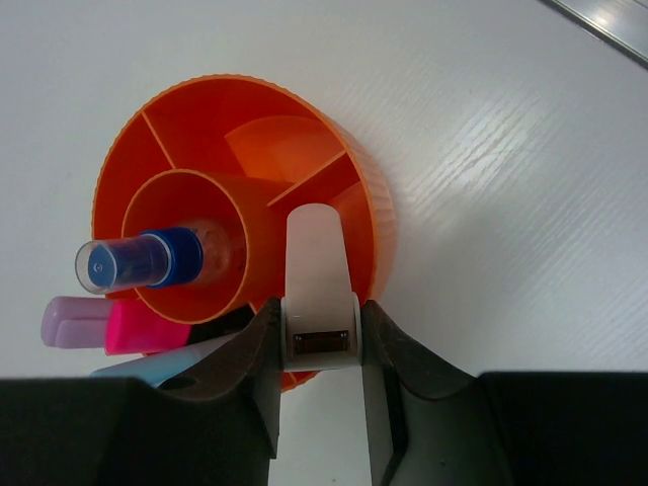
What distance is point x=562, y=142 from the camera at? 220 millimeters.
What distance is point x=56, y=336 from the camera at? 168 millimeters.
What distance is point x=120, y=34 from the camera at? 300 millimeters.
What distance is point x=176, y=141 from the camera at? 197 millimeters.
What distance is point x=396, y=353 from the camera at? 92 millimeters.
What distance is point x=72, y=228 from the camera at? 332 millimeters.
